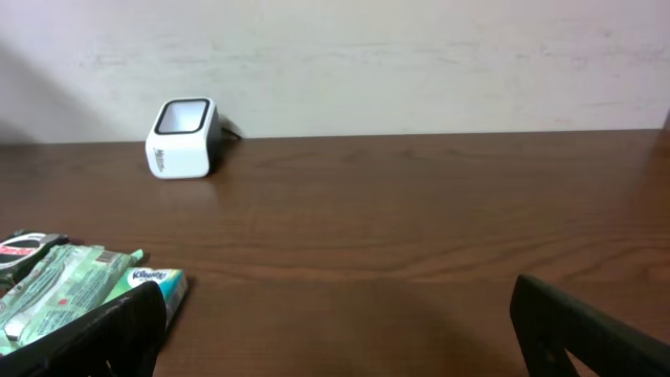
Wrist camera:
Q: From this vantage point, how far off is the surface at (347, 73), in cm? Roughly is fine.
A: The camera is 54 cm from the surface at (347, 73).
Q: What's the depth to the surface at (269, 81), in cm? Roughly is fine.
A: Roughly 56 cm from the viewpoint.
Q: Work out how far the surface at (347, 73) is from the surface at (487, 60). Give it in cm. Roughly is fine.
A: Roughly 22 cm.
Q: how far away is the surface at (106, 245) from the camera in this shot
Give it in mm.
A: 377 mm, roughly.
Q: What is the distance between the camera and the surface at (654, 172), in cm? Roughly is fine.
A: Estimated at 45 cm.
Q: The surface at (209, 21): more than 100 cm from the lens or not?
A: no
